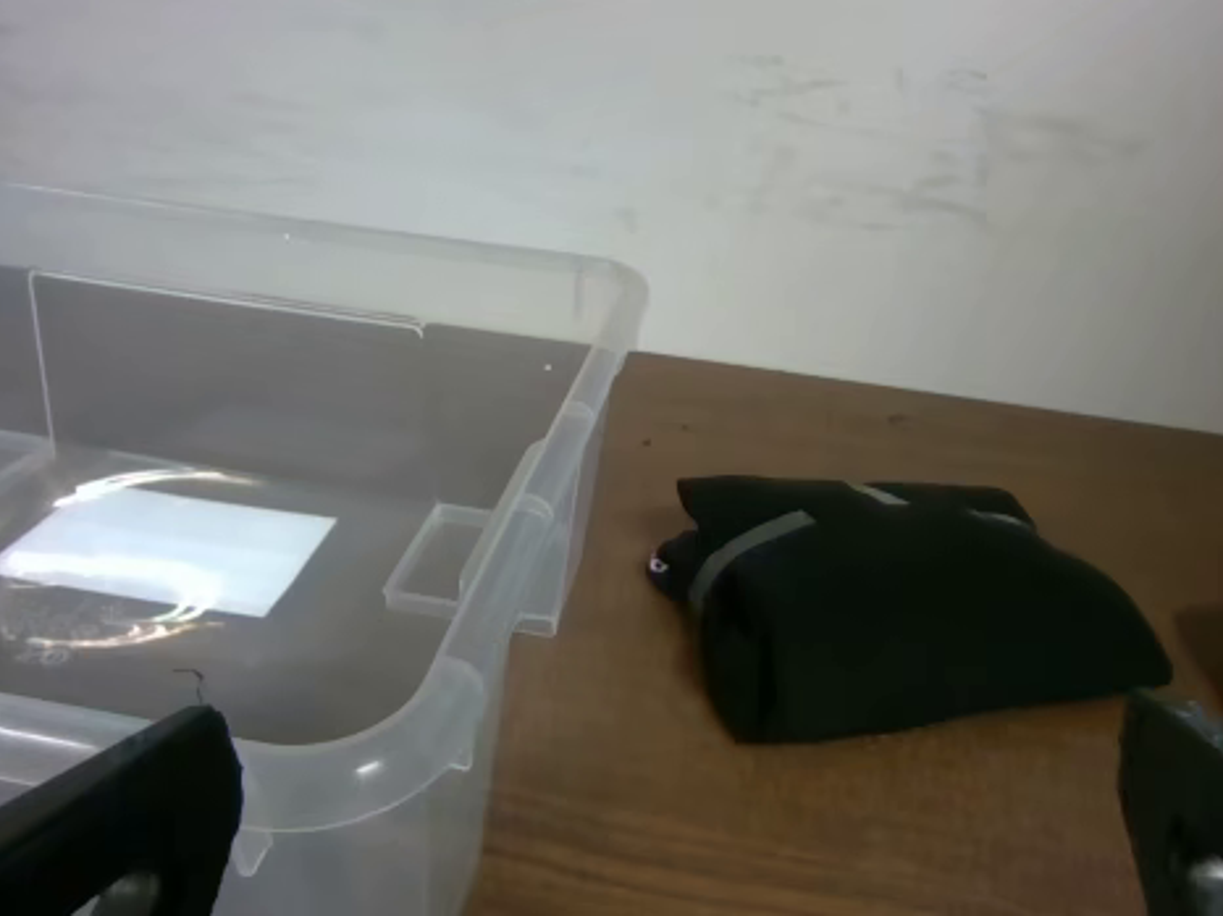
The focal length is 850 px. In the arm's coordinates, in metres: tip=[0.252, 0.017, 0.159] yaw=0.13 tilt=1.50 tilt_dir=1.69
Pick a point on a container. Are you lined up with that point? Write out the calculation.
Container: at (206, 434)
Where the gripper would land if lowered straight down: below the image
Gap right in the image ≈ -0.208 m
Gap up in the image ≈ 0.308 m
Image right, in the arm's axes = (cos(yaw), sin(yaw)) = (cos(0.13), sin(0.13)) = (0.992, 0.130)
Image up, in the arm's axes = (-sin(yaw), cos(yaw)) = (-0.130, 0.992)
Move = gap right × image right + gap up × image up = -0.208 × (0.992, 0.130) + 0.308 × (-0.130, 0.992) = (-0.246, 0.278) m
Target = tip + move = (0.252, 0.017) + (-0.246, 0.278) = (0.006, 0.295) m
Length of the move = √((-0.246)² + 0.278²) = 0.371 m
Lined up (within 0.02 m)? 0.371 ≥ 0.02, so no
